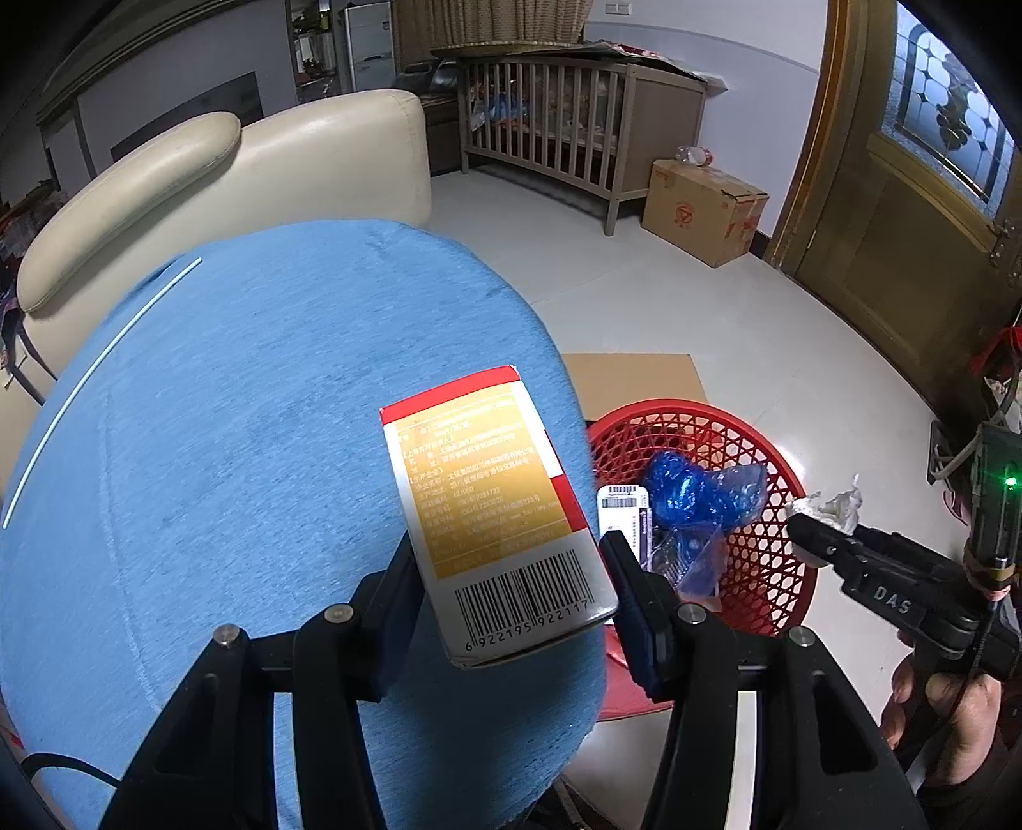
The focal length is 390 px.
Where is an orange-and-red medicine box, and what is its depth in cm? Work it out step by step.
Location: (492, 505)
Opposite edges: (412, 544), (571, 488)
Span in pixels = √((571 − 412)² + (544 − 488)²) = 169 px
True span ≈ 4.2 cm
Distance from the camera = focal length × true span ÷ span in pixels = 390 × 4.2 ÷ 169 = 9.7 cm
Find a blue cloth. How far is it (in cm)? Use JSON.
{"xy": [256, 415], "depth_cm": 26.5}
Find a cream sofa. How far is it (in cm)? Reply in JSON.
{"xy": [256, 166], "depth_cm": 44.3}
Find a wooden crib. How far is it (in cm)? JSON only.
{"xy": [575, 128], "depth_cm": 135.6}
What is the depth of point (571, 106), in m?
1.293
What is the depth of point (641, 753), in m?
0.586
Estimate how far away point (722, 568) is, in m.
0.298
